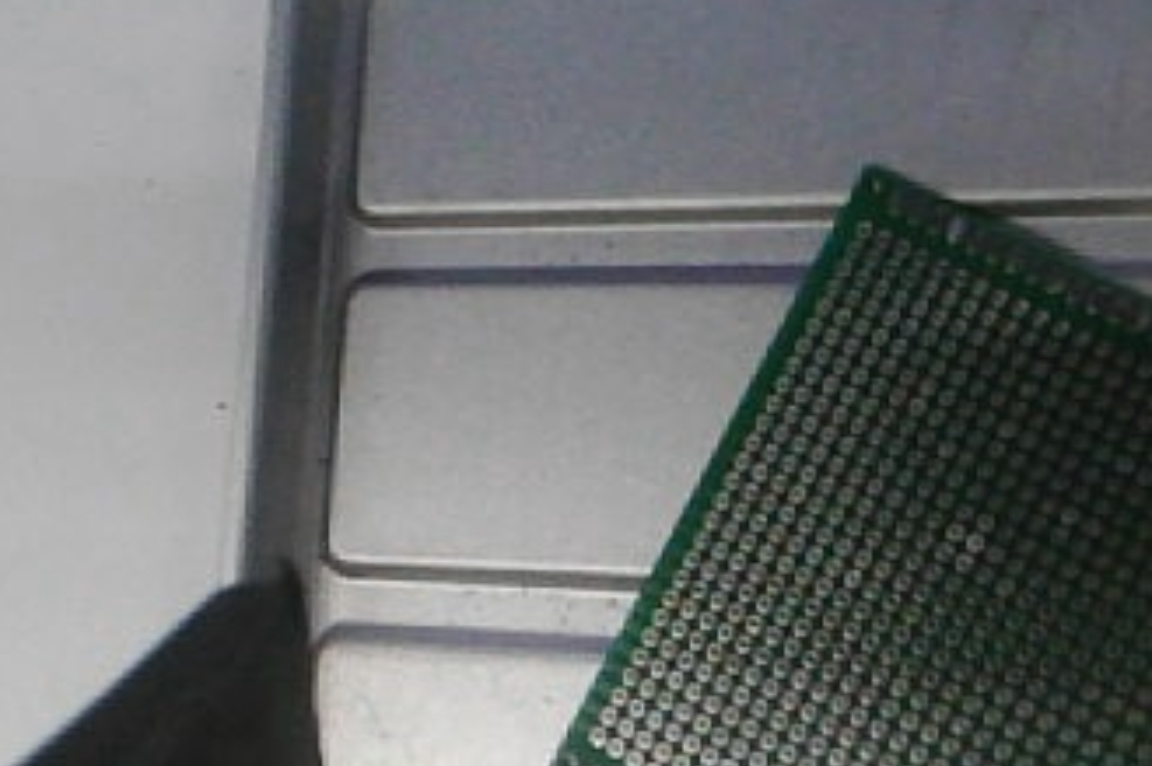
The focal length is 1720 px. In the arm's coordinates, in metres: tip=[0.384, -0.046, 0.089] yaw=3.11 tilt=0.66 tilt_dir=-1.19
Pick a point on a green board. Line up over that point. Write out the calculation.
Green board: at (870, 708)
Where the gripper would land: (957, 670)
Gap right in the picture ≈ -0.010 m
Gap up in the picture ≈ -0.004 m
Picture right, in the arm's axes = (cos(yaw), sin(yaw)) = (cos(3.11), sin(3.11)) = (-1.000, 0.032)
Picture up, in the arm's axes = (-sin(yaw), cos(yaw)) = (-0.032, -1.000)
Move = gap right × picture right + gap up × picture up = -0.010 × (-1.000, 0.032) + (-0.004) × (-0.032, -1.000) = (0.010, 0.004) m
Target = tip + move = (0.384, -0.046) + (0.010, 0.004) = (0.394, -0.042) m
Distance to move = √(0.010² + 0.004²) = 0.011 m
Already lined up (within 0.02 m)? 0.011 < 0.02, so yes
